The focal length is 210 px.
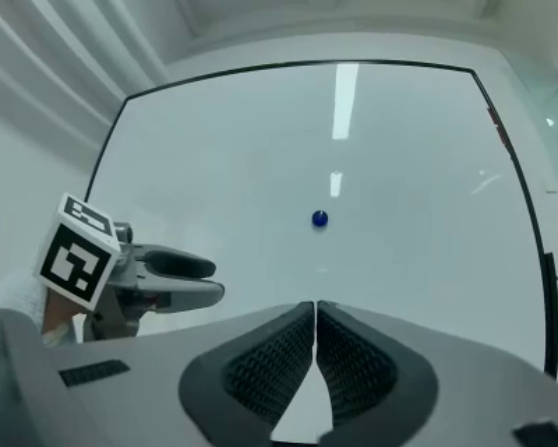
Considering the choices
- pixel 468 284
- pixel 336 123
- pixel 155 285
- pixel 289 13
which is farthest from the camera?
pixel 289 13

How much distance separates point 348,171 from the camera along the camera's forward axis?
395mm

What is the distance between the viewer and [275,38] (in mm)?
1119

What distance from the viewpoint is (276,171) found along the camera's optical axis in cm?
43.0

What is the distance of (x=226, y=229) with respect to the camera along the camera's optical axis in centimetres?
42.5

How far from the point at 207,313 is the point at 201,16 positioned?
2444 millimetres

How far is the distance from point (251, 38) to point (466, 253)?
1969 mm

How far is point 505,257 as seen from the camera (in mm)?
276

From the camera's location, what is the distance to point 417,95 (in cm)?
39.8

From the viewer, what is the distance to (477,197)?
12.43 inches

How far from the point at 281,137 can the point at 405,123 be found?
28.9cm

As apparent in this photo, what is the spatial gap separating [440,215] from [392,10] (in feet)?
6.922

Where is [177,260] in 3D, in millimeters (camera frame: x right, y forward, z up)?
(-134, 277, -50)

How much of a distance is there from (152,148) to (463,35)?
7.528 feet

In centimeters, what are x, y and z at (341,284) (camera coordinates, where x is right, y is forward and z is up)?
(10.4, 35.2, -10.7)

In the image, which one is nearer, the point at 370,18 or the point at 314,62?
the point at 314,62

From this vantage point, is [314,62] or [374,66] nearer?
[374,66]

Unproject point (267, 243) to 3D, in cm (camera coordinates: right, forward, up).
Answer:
(-2.2, 39.9, -3.8)

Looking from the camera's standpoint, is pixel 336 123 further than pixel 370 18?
No

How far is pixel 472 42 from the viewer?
0.738 meters

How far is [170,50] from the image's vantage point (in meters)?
1.378

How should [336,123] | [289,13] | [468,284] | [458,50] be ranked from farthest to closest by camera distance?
[289,13]
[458,50]
[336,123]
[468,284]

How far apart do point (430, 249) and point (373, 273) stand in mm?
117
